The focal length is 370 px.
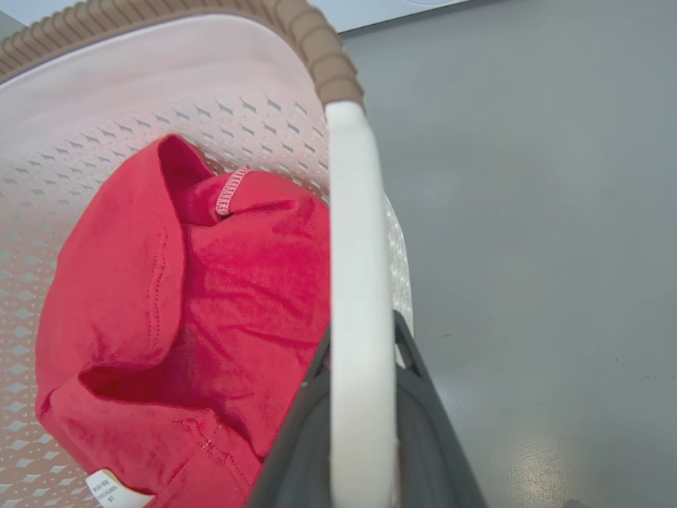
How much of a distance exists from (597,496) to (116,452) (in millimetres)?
224

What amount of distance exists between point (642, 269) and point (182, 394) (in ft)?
0.752

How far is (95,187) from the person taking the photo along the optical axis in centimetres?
19.3

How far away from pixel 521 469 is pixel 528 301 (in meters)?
0.085

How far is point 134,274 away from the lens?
0.549 ft

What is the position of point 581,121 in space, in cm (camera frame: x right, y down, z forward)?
(13.3, -7.3, 19.3)

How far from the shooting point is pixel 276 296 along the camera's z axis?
0.162m

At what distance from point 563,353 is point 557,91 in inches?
5.71

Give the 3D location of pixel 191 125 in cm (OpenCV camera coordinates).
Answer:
(-5.9, -5.1, 15.0)

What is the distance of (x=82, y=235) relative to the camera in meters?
0.180

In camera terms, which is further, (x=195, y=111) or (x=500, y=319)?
(x=500, y=319)

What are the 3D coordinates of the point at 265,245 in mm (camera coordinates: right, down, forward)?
(-32, -3, 160)

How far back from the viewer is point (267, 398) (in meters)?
0.158

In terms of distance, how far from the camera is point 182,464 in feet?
0.519

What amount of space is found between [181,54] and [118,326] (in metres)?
0.117

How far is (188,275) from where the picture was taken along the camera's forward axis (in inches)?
6.50

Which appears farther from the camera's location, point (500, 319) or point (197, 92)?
point (500, 319)

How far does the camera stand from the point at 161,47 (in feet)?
0.370

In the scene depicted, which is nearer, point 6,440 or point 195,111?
point 195,111

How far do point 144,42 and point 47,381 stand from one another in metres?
0.157

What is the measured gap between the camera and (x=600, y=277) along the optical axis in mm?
179
